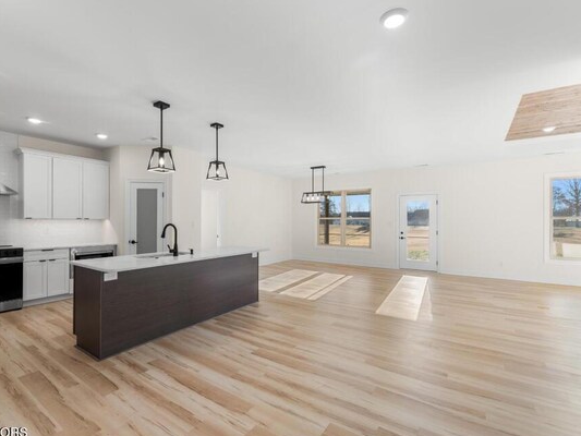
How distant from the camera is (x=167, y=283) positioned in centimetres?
334

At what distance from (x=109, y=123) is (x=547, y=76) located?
534cm

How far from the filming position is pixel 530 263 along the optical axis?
6677mm

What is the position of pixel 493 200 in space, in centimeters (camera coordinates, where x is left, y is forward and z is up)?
(-471, 711, 41)

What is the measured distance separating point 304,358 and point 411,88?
3033 millimetres

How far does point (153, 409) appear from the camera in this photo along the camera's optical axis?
2.03m

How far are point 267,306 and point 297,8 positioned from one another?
382 centimetres

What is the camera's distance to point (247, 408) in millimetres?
2083

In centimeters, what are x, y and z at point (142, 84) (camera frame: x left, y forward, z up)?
(156, 300, 140)

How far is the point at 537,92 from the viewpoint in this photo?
138 inches

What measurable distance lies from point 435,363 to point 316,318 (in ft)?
5.13

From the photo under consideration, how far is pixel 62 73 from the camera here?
2.73 meters

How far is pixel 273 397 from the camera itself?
7.28ft

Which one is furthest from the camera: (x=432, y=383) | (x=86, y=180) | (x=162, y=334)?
(x=86, y=180)

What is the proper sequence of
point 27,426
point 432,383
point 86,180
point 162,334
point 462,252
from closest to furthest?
point 27,426 < point 432,383 < point 162,334 < point 86,180 < point 462,252

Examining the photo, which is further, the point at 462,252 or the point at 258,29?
the point at 462,252

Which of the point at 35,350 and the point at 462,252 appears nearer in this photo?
the point at 35,350

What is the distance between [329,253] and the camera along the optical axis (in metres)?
9.29

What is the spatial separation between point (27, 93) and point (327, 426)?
4.38 m

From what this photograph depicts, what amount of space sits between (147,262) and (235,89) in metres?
2.11

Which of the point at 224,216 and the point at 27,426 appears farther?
the point at 224,216

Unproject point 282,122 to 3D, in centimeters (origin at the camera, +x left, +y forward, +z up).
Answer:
(13, 423, 137)

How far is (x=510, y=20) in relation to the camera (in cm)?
216
